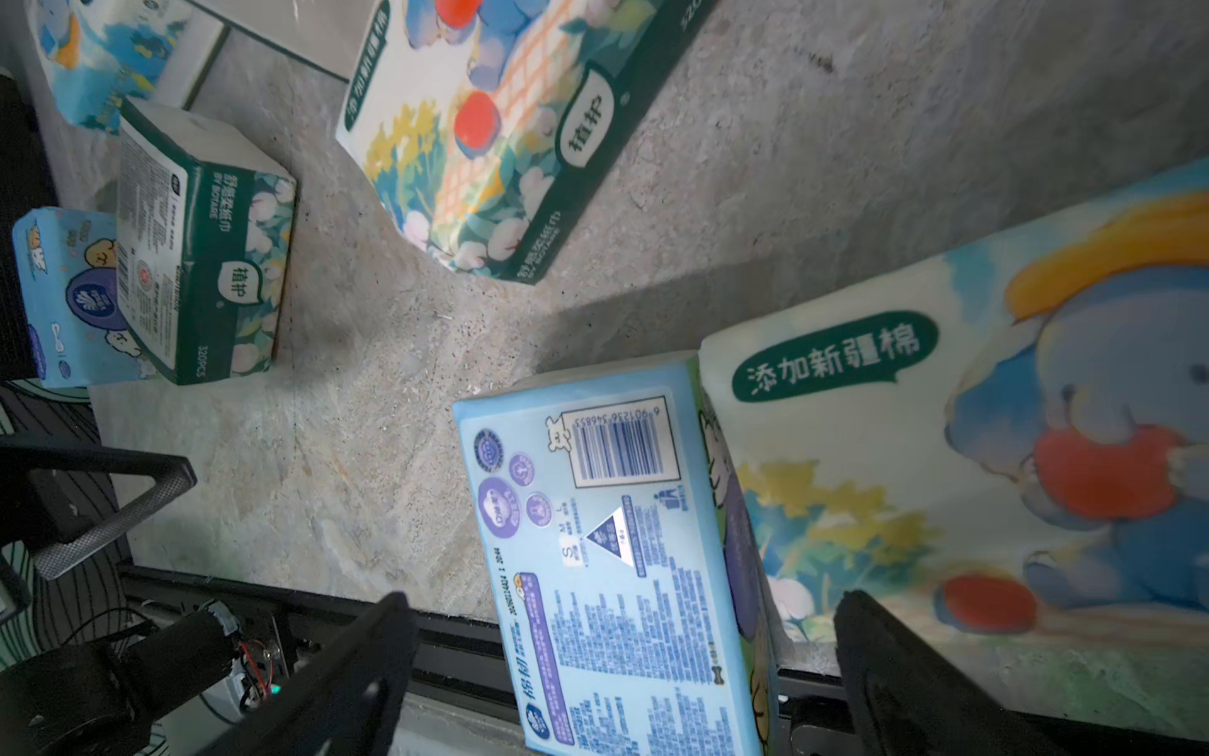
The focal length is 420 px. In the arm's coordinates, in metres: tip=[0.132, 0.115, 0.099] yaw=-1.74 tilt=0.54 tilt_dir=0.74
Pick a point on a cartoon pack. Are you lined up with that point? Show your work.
Cartoon pack: pixel (980, 457)
Where the gripper would land: (675, 530)
Offset right in the image ≈ 0.071 m
Offset up in the image ≈ 0.033 m
Image right, in the arm's axes = (cos(yaw), sin(yaw)) = (cos(-1.74), sin(-1.74)) = (-0.168, -0.986)
Image up, in the arm's axes = (-sin(yaw), cos(yaw)) = (0.986, -0.168)
Move = offset right × image right + offset up × image up = 0.071 × (-0.168, -0.986) + 0.033 × (0.986, -0.168) = (0.021, -0.076) m
New position = tip + move = (0.132, 0.115) + (0.021, -0.076) = (0.153, 0.039) m
Distance to move = √(0.021² + (-0.076)²) = 0.079 m
Lined up (within 0.02 m)? 0.079 ≥ 0.02, so no
